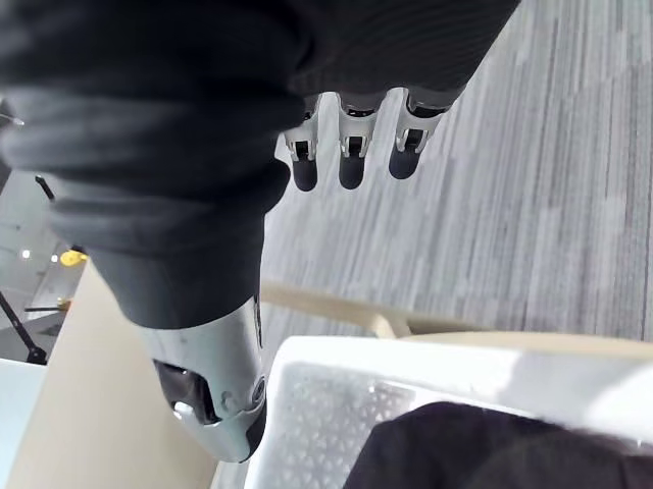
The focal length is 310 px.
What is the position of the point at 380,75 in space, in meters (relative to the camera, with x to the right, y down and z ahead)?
(0.012, -0.035, 0.060)

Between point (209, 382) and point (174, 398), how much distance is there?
11 millimetres

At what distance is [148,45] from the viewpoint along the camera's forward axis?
33mm

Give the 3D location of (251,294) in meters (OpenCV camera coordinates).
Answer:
(-0.014, 0.008, 0.066)

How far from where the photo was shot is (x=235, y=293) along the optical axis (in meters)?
0.06

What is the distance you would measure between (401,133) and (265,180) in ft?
0.40

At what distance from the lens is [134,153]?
0.127 ft

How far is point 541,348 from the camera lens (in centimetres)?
12.2

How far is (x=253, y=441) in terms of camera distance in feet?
0.31

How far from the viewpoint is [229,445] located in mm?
87

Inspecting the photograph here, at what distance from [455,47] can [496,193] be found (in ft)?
2.01

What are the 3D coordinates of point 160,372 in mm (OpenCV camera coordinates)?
(-36, 27, 70)

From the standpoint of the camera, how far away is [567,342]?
0.393ft

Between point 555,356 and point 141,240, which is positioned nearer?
point 141,240

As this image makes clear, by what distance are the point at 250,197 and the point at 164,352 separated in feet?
0.13

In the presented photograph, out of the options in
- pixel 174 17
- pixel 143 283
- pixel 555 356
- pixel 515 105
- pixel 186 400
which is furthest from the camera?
pixel 515 105

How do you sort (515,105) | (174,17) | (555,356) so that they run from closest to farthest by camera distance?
(174,17), (555,356), (515,105)

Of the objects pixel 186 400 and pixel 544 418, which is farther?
pixel 544 418

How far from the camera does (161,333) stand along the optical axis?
2.42 inches

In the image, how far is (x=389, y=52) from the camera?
0.179 ft

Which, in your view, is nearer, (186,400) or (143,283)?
(143,283)

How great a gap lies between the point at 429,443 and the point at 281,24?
24.0 centimetres

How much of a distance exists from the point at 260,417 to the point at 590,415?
0.369 ft
